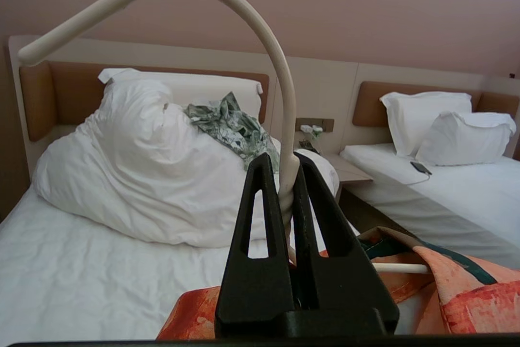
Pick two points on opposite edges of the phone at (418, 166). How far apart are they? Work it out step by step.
Real size ~ 12.6 cm
Endpoints: (411, 163), (431, 173)
Size in pixels = sqrt((431 - 411)**2 + (173 - 163)**2) = 22 px
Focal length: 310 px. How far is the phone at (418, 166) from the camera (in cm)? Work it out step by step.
Distance from the camera = focal length * real size / size in pixels = 310 * 12.6 / 22 = 177.5 cm
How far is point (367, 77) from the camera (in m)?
2.02
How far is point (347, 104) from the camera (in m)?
2.05
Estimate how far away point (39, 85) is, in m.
1.28
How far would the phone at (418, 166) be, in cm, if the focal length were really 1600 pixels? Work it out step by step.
Distance from the camera = focal length * real size / size in pixels = 1600 * 12.6 / 22 = 916.4 cm
